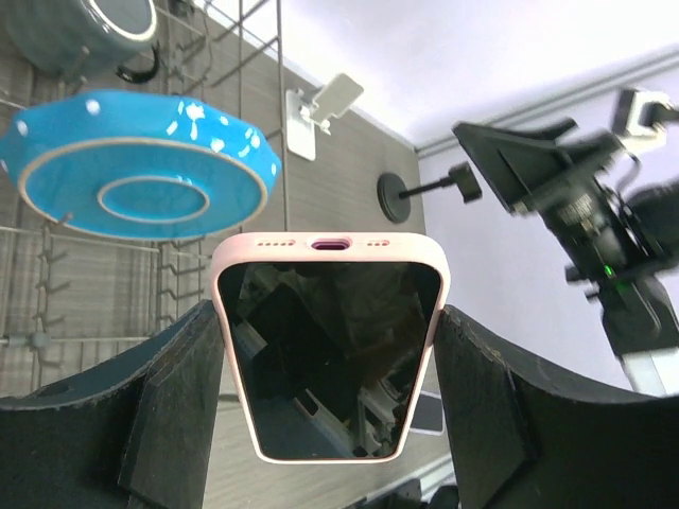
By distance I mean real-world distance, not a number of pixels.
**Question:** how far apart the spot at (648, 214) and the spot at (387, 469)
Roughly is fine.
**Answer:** 563mm

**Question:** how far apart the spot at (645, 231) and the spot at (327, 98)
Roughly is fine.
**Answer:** 456mm

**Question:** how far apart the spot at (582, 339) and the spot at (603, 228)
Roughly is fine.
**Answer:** 518mm

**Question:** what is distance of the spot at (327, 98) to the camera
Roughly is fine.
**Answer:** 640mm

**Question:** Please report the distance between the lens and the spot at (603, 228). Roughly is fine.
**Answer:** 382mm

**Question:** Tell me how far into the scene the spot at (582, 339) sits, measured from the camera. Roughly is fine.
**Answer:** 806mm

